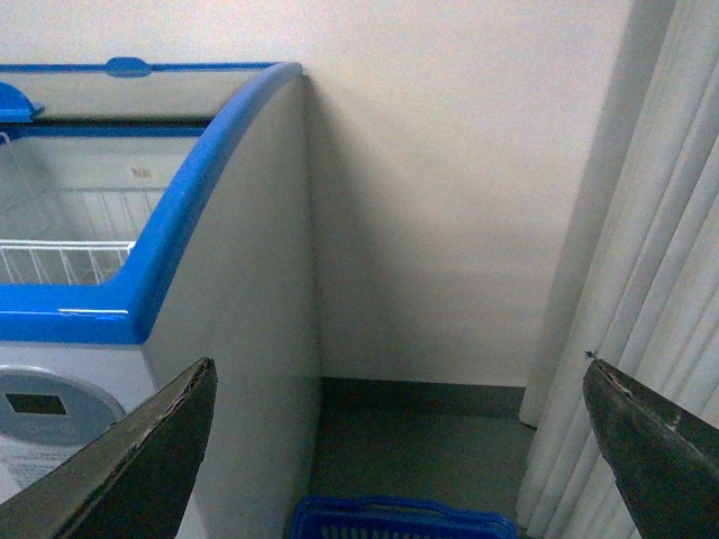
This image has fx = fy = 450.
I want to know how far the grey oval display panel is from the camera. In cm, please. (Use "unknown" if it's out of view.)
about 29.8 centimetres

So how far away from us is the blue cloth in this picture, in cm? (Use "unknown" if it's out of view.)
unknown

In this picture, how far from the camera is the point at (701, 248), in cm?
about 46.1 centimetres

